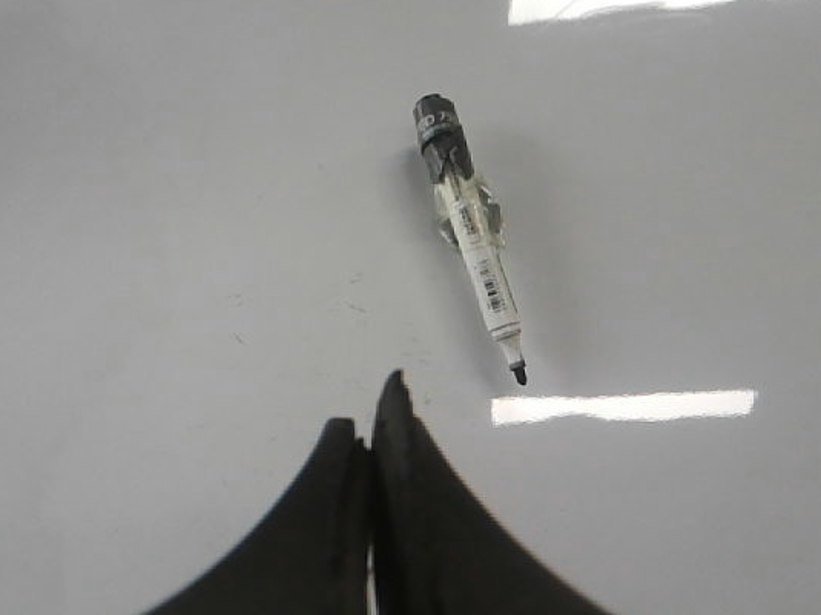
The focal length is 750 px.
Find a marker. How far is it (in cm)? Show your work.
Position in the image: (470, 217)
Endpoints: (417, 103), (520, 332)
Apparent size = √((520 - 417)² + (332 - 103)²) = 251 px
Real size ≈ 11.2 cm
Depth = focal length · real size / apparent size = 750 · 11.2 / 251 = 33.5 cm
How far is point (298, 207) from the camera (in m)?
0.368
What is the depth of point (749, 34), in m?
0.369
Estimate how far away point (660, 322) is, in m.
0.341
